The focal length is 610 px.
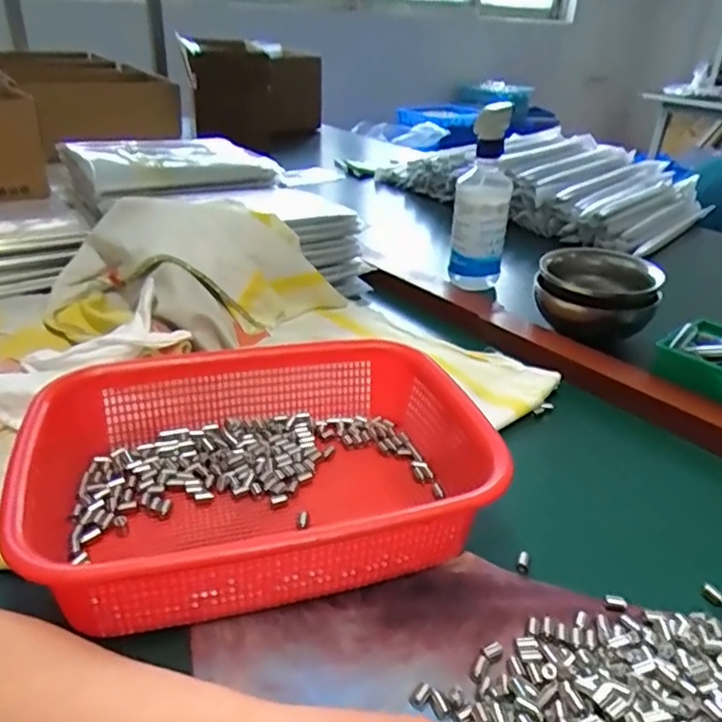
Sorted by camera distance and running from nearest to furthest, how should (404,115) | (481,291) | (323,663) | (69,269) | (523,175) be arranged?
(323,663)
(69,269)
(481,291)
(523,175)
(404,115)

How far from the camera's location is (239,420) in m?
0.492

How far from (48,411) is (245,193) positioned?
0.498 meters

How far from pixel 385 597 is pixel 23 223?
0.669 m

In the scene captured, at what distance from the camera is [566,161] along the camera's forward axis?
112.3cm

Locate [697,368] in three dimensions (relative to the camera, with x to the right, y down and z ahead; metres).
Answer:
(0.301, 0.007, 0.548)

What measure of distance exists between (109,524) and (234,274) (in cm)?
35.4

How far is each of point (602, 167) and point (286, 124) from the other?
2.615 ft

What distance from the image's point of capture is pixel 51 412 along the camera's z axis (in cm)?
41.7

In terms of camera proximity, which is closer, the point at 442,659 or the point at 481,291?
the point at 442,659

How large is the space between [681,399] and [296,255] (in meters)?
0.423

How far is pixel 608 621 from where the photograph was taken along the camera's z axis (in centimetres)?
35.6

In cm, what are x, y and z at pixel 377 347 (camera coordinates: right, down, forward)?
(1.3, -1.1, 50.4)

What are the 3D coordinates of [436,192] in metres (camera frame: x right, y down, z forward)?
(0.144, -0.321, 1.166)

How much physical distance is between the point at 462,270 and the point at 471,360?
200 millimetres

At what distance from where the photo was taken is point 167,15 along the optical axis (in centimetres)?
149.5

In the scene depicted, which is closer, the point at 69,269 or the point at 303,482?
the point at 303,482

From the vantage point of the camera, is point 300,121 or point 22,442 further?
point 300,121

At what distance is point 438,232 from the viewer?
3.901 feet

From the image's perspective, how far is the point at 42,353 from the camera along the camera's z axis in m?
0.549

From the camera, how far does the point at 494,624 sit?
35.5cm

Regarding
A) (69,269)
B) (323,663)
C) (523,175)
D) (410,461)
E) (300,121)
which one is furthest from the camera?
(300,121)

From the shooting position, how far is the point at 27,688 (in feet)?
0.794
